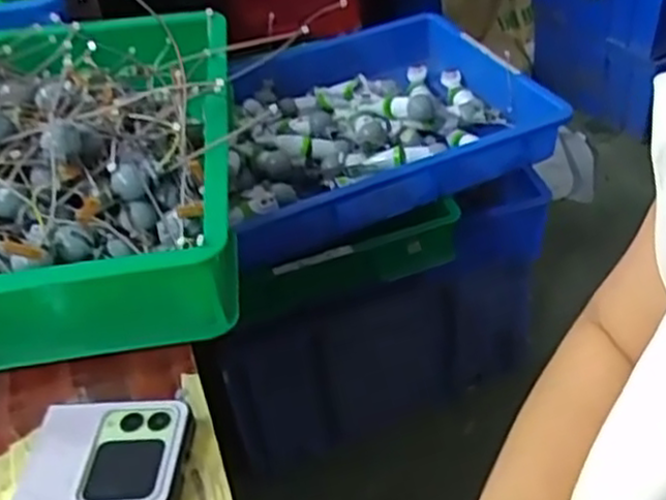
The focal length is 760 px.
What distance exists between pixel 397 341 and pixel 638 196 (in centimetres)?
104.2

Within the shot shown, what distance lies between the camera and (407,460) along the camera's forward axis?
1.24 m

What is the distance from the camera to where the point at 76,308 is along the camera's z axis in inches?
19.37

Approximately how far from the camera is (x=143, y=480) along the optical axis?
42.7 centimetres

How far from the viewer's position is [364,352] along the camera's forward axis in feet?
3.86

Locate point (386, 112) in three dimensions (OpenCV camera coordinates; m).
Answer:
(0.075, -0.191, 1.046)

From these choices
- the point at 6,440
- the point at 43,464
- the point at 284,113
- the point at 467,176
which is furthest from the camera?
the point at 284,113

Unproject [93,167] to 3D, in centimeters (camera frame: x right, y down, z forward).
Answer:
(-17.5, -6.1, 58.0)

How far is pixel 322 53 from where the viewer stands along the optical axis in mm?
1195

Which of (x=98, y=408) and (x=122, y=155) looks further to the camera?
(x=122, y=155)

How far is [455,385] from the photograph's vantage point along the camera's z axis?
1.27 metres

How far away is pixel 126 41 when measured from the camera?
766 millimetres

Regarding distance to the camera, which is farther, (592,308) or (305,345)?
(305,345)

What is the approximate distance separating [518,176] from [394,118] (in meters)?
0.19

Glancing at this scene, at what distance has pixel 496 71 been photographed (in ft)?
3.83

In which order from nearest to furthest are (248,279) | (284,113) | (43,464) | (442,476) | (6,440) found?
1. (43,464)
2. (6,440)
3. (248,279)
4. (284,113)
5. (442,476)

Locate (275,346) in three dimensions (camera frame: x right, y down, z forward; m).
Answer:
(-0.080, 0.139, 1.096)

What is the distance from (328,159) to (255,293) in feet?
0.76

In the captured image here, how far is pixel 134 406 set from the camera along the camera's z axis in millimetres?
466

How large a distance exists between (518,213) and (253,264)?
1.397 ft

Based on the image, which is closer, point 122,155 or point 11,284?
point 11,284

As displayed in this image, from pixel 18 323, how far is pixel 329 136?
1.980 ft

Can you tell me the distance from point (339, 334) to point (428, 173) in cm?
32.8
